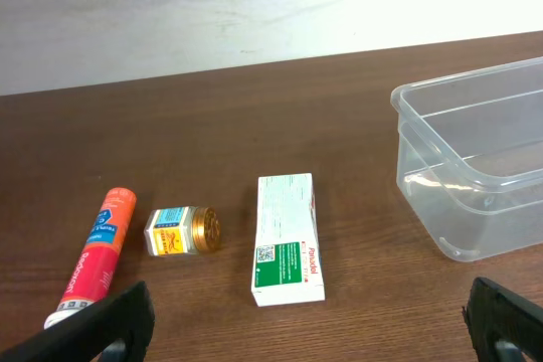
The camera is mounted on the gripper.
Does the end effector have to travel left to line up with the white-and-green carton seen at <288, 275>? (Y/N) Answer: Y
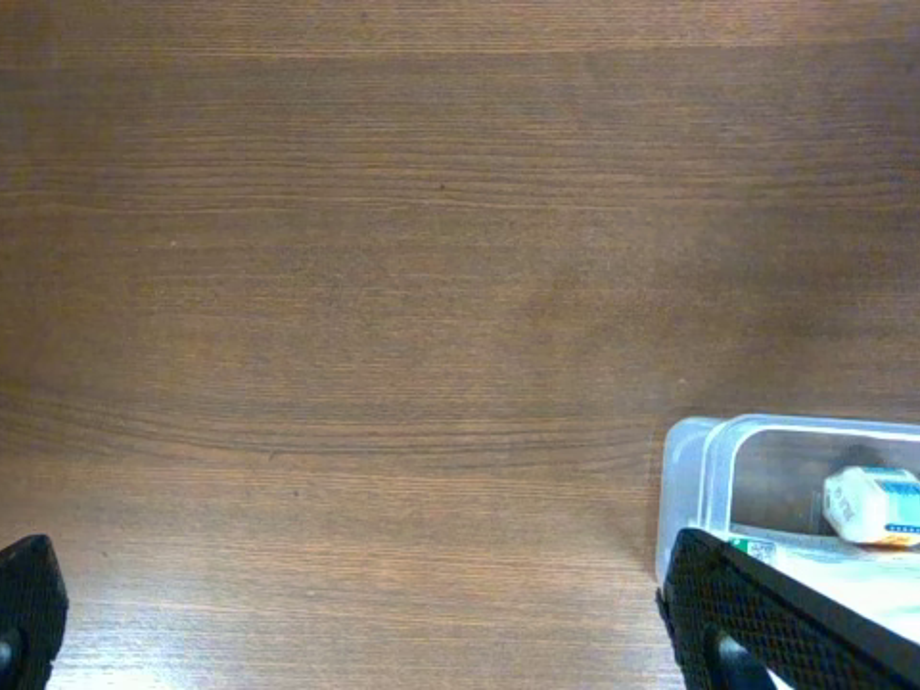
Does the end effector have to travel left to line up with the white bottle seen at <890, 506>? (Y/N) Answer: N
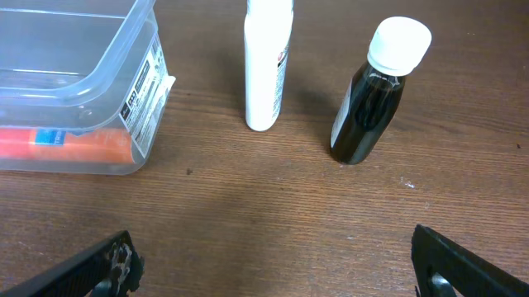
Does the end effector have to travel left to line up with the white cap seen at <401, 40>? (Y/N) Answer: N
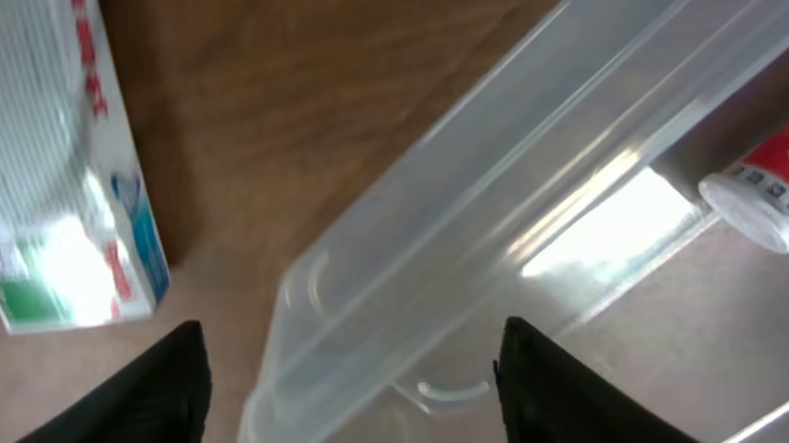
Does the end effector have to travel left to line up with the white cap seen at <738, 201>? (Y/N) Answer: N
